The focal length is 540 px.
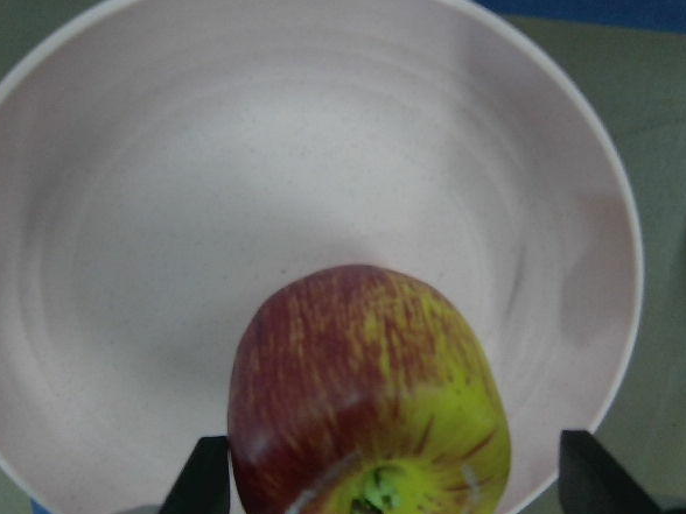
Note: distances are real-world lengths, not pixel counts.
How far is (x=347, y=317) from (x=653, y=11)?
0.122 meters

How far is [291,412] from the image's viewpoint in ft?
0.382

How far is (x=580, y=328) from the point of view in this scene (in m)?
0.170

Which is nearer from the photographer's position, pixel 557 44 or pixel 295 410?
pixel 295 410

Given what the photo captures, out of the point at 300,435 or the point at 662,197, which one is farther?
the point at 662,197

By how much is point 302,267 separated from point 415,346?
57 mm

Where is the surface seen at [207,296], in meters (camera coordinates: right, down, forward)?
(-0.042, 0.012, 0.167)

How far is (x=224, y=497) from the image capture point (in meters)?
0.144

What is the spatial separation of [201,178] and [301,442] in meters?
0.078

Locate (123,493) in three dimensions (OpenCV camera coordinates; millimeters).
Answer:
(-74, 80, 183)

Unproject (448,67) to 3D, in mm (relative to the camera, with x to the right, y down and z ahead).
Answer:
(27, -49, 139)

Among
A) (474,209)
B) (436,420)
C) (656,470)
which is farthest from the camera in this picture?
(656,470)

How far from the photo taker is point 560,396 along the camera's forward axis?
0.178 metres

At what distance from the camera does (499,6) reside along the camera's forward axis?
14.6cm

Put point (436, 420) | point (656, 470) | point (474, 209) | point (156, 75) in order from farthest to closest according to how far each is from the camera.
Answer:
1. point (656, 470)
2. point (474, 209)
3. point (156, 75)
4. point (436, 420)

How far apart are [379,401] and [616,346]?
0.095m

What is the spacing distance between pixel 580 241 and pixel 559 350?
3.8 centimetres

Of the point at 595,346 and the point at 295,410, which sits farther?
the point at 595,346

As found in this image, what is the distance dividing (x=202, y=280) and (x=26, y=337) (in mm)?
53

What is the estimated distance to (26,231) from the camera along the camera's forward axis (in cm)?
14.6

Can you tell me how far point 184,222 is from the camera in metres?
0.157

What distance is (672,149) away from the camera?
0.166 metres

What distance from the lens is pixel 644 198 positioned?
0.172 meters
